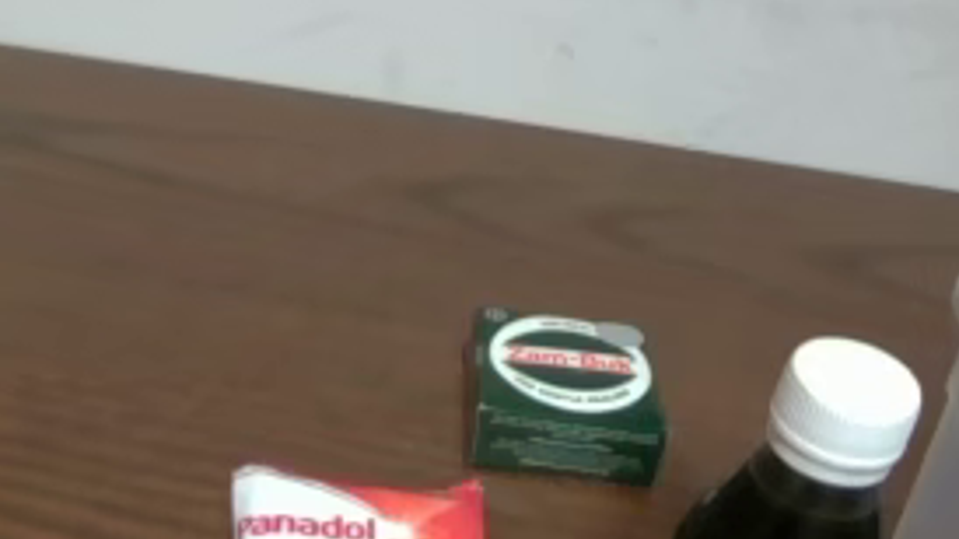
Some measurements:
### depth from camera for the white cap
Give it in inches. Just the number.
9.4

### What's the small green box's width (inches)? Just the number.
2.4

### Edge to edge, how wide is the white cap (inches)? Just the number.
1.1

